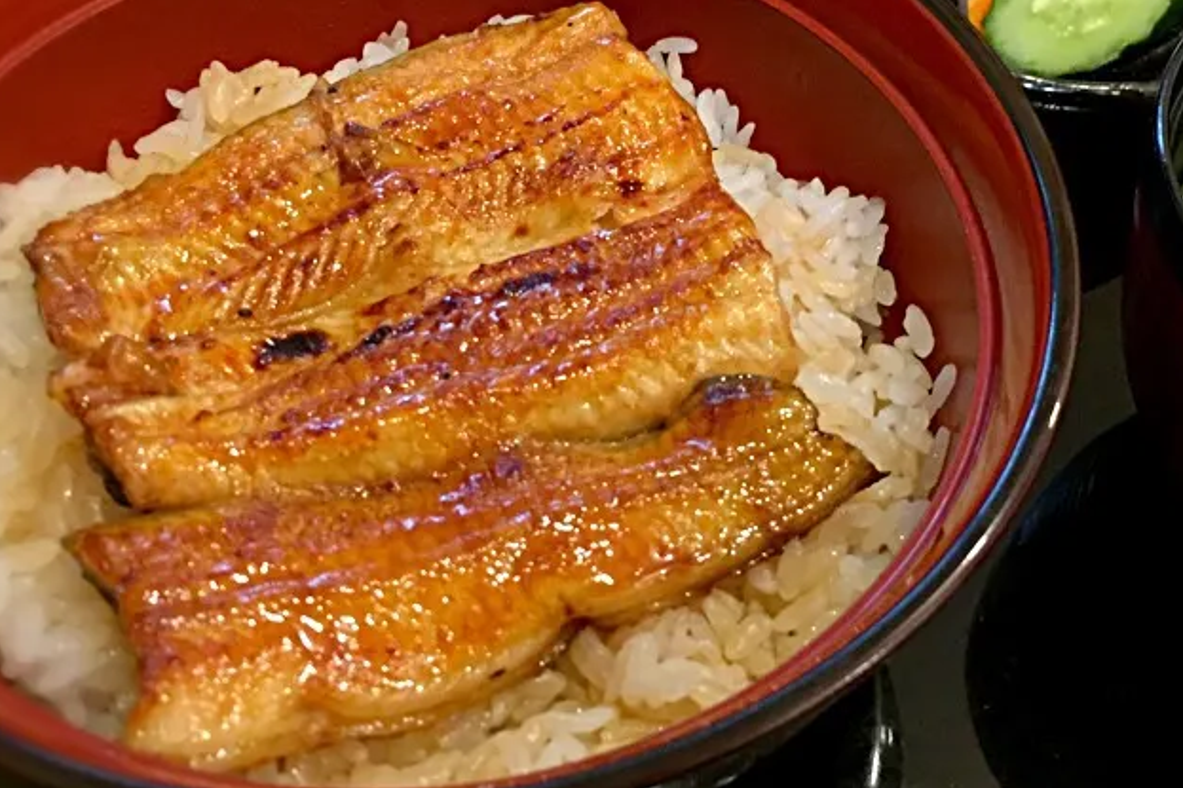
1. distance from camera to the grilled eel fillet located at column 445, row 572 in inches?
9.9
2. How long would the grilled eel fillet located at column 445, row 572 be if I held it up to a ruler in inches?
3.7
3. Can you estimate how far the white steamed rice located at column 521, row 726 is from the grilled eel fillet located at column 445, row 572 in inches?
0.9
